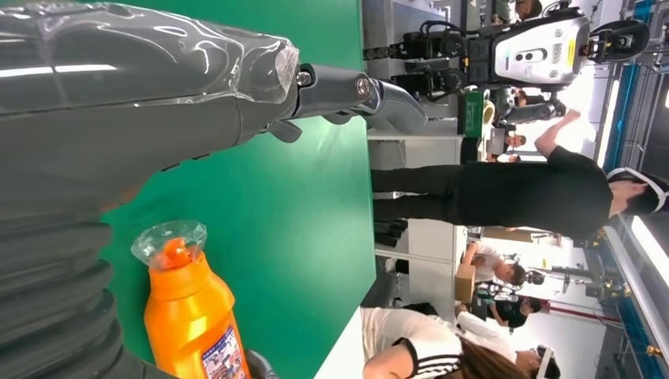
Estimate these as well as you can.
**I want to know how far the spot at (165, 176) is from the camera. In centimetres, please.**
33.1 centimetres

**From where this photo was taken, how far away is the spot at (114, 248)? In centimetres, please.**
28.6 centimetres

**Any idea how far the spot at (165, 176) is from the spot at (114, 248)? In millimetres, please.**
80 millimetres

